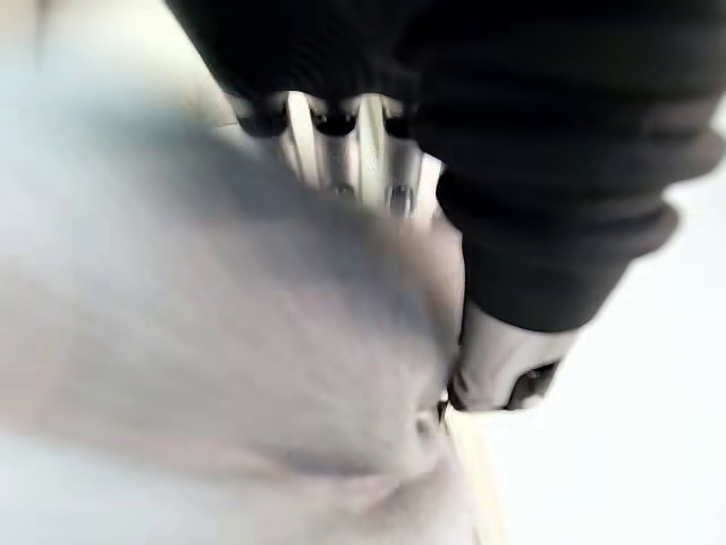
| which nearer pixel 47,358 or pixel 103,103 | pixel 47,358 |
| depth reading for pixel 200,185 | 11.9 cm |
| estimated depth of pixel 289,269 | 12.2 cm |
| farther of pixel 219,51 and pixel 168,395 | pixel 168,395 |
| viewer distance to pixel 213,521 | 12.0 cm |
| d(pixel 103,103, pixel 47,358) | 11.1 cm |
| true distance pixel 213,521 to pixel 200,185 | 11.8 cm |
